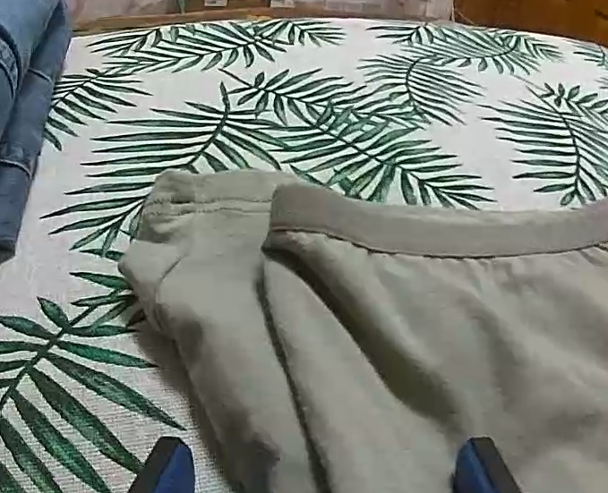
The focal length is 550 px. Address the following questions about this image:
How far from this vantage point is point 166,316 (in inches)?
5.32

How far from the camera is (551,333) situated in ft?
0.453

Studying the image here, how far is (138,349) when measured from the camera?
0.476 feet

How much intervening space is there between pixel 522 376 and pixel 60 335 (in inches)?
4.90

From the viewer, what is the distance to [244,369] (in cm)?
11.9

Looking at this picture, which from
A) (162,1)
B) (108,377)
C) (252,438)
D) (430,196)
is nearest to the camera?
(252,438)

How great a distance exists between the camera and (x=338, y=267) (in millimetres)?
137

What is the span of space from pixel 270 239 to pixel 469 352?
0.191 feet

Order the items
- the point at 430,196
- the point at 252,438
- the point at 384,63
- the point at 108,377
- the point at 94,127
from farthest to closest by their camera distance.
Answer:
the point at 384,63
the point at 94,127
the point at 430,196
the point at 108,377
the point at 252,438

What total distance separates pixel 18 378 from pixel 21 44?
0.400 feet

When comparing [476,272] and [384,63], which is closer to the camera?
[476,272]

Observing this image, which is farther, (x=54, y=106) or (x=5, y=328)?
(x=54, y=106)

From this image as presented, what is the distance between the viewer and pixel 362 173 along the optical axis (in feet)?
0.745

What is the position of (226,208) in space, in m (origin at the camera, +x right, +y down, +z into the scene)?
(-0.023, -0.012, 0.164)

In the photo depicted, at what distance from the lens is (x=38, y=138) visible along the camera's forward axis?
21.4cm

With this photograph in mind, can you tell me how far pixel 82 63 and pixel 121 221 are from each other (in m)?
0.184

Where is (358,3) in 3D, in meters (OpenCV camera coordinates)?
(0.201, -0.947, 1.999)

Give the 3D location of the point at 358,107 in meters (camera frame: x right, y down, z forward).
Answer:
(0.027, -0.071, 0.278)

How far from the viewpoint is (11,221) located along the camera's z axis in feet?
0.575

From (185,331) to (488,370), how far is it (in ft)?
0.239

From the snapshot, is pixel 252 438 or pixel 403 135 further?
pixel 403 135

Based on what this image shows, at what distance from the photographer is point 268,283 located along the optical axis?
0.137 meters

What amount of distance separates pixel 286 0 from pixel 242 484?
6.772 ft
